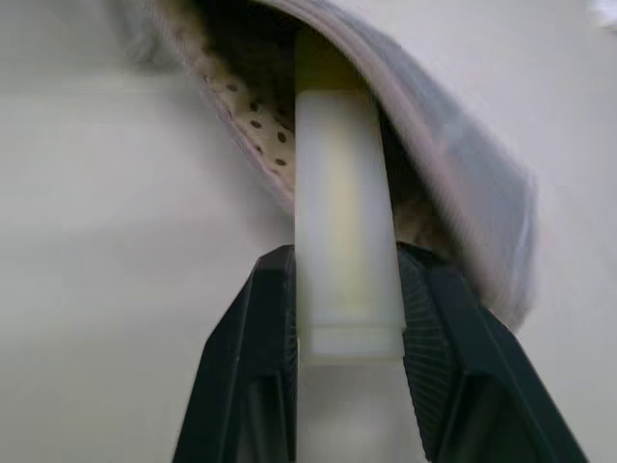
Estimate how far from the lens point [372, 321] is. 8 centimetres
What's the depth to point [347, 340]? 8 centimetres
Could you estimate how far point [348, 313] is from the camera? 8 centimetres
